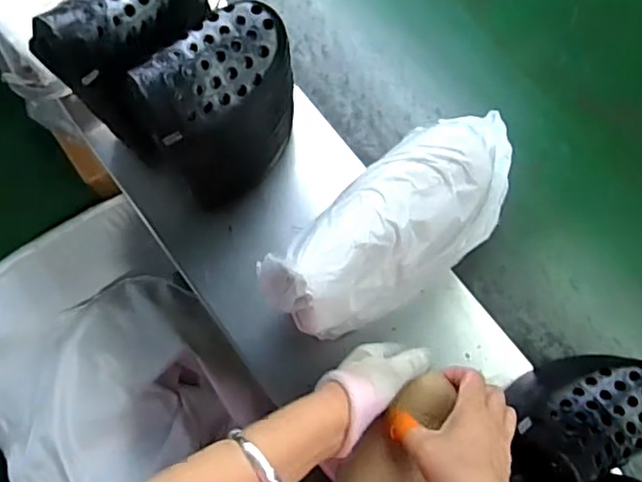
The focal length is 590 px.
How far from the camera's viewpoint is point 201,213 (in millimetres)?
665

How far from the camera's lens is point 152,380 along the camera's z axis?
2.887 feet

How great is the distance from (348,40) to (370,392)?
1.524 feet

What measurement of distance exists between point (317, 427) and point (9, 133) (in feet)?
4.070

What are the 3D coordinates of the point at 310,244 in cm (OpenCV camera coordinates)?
(-0.8, 0.3, 46.9)

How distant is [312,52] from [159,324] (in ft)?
1.472

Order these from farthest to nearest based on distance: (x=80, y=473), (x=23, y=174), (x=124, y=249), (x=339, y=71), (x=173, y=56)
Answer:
(x=23, y=174) → (x=124, y=249) → (x=80, y=473) → (x=339, y=71) → (x=173, y=56)

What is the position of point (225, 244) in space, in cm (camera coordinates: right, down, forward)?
(-10.6, 0.4, 66.7)

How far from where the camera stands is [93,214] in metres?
1.093

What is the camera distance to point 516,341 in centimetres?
63.6

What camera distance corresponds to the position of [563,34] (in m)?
0.754

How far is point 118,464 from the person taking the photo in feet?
2.874

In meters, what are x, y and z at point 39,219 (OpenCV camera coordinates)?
(-0.644, -0.049, 1.370)

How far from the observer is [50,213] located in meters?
1.366

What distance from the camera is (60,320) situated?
1.042 metres

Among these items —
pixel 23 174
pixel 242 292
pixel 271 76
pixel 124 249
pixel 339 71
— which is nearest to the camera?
pixel 271 76

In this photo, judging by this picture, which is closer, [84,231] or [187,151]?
[187,151]

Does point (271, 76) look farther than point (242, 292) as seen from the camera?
No

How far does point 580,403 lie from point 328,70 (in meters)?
0.468

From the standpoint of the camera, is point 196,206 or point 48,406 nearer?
point 196,206

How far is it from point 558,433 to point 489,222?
21.0cm

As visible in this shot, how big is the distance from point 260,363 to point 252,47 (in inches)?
12.56

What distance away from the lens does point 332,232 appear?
18.62 inches
